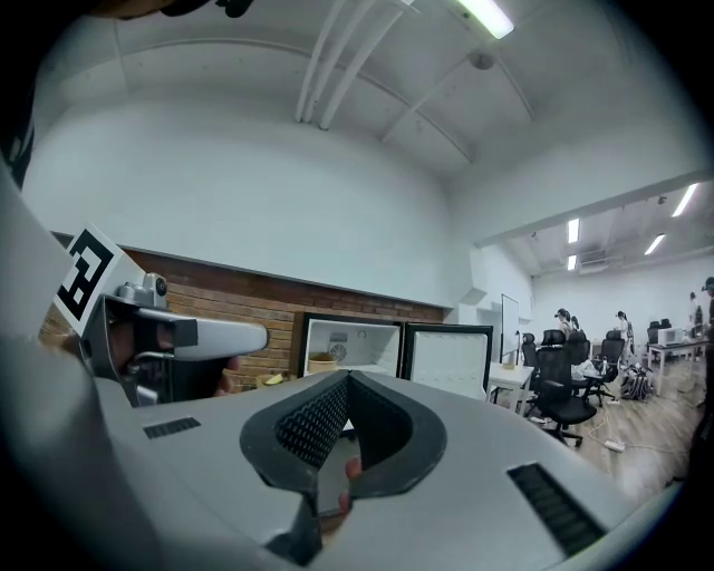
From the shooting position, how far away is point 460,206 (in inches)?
70.13

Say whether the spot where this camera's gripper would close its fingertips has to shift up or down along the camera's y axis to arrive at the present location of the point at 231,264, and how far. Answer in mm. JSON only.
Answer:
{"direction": "up", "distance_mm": 159}

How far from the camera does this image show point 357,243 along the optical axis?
118.3cm

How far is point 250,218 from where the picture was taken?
2.810ft

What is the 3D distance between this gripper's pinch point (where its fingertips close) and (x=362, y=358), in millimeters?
790

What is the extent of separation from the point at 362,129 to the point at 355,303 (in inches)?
70.75

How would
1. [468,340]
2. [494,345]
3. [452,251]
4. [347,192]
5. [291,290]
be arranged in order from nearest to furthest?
1. [468,340]
2. [291,290]
3. [347,192]
4. [452,251]
5. [494,345]

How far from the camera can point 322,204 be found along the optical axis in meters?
1.094

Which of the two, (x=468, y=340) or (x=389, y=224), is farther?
(x=389, y=224)

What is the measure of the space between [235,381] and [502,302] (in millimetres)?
3165

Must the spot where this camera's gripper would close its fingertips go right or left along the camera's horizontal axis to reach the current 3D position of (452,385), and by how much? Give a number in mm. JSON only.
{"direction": "right", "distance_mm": 421}

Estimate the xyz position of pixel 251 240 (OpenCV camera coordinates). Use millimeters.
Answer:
(-584, -251, 849)

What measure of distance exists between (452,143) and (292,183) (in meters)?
1.852

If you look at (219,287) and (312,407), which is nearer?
(312,407)

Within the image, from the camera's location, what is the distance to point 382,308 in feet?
4.467

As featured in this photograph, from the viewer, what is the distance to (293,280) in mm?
979

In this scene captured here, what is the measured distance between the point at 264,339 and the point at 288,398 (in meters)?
0.080

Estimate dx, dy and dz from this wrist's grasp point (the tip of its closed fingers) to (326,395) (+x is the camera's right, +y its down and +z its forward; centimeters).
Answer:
(-0.8, 0.4, -3.0)

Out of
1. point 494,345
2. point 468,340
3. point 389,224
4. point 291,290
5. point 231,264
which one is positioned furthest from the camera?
point 494,345

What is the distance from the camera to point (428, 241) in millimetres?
1588

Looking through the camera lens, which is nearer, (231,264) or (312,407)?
(312,407)

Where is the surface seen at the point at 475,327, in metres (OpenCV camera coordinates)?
(0.532, 0.188, 0.637)

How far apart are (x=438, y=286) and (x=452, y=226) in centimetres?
86.7

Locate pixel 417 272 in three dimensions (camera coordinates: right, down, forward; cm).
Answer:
(56.0, -10.7, 144.2)

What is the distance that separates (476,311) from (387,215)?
156.6 centimetres

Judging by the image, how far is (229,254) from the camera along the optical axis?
780 mm

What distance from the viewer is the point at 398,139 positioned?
60.25 inches
